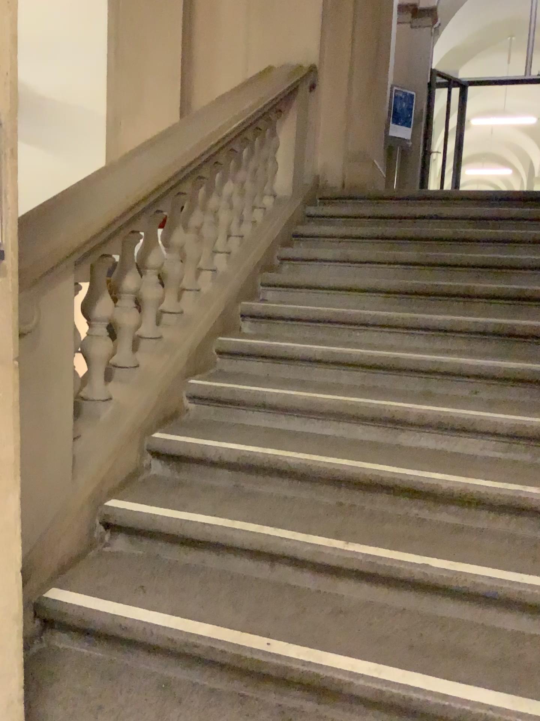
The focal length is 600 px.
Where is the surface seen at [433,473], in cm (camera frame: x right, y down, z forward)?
(56, 39, 206)

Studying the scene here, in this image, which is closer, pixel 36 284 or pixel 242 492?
pixel 36 284

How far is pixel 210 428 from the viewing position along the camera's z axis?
2.46 metres

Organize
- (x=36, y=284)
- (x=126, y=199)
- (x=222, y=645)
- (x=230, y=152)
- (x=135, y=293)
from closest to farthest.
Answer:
(x=222, y=645)
(x=36, y=284)
(x=126, y=199)
(x=135, y=293)
(x=230, y=152)

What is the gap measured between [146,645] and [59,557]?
0.38 metres

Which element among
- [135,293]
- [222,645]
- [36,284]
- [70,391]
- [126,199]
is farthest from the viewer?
[135,293]

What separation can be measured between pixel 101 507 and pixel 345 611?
0.87 metres

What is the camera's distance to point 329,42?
4.46m

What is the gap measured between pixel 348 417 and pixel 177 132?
1.58 m

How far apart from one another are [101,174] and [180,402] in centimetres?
99

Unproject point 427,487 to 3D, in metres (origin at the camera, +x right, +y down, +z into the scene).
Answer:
(0.53, 0.43, 2.02)

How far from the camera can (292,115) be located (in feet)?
13.7

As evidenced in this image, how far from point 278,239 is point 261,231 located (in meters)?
0.22

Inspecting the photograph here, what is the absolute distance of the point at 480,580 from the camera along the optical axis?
5.51 ft

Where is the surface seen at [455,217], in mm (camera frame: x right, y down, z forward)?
(1199, -918, 3891)

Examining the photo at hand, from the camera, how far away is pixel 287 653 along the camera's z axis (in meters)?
1.54

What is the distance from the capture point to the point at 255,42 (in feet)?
14.5

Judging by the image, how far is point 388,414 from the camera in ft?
7.87

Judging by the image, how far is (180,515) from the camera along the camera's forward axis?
1954 millimetres

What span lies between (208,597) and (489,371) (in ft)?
4.88

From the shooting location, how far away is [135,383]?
2391mm

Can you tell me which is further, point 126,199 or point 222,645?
point 126,199

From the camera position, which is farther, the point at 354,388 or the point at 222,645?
the point at 354,388
